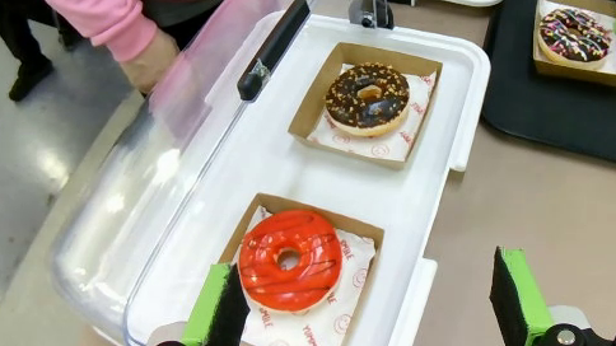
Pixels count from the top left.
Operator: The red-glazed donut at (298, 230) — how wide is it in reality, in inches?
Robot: Close to 3.6 inches.
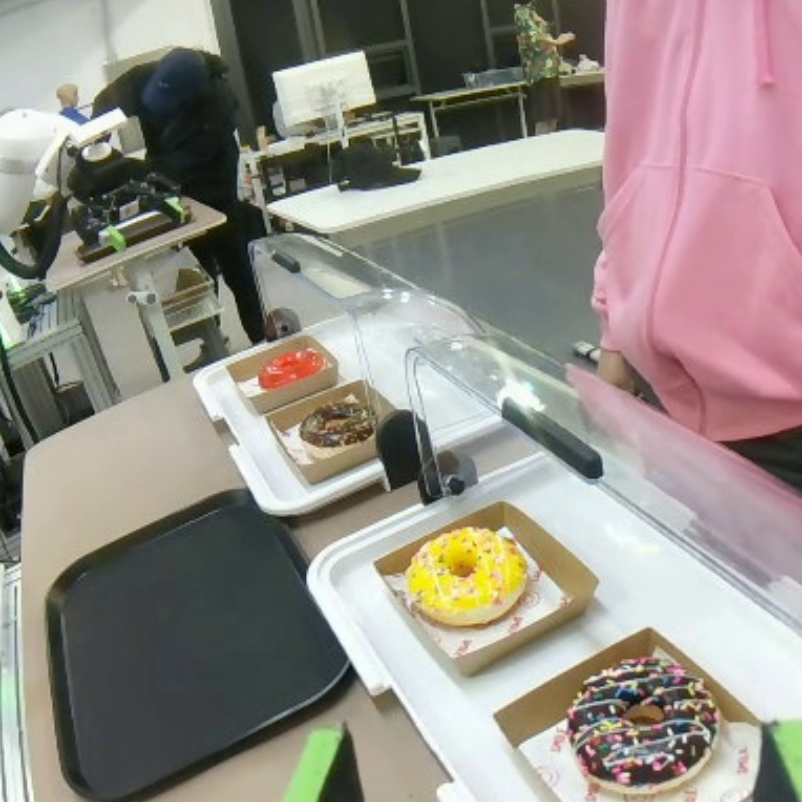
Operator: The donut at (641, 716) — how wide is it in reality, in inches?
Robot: Close to 3.6 inches.
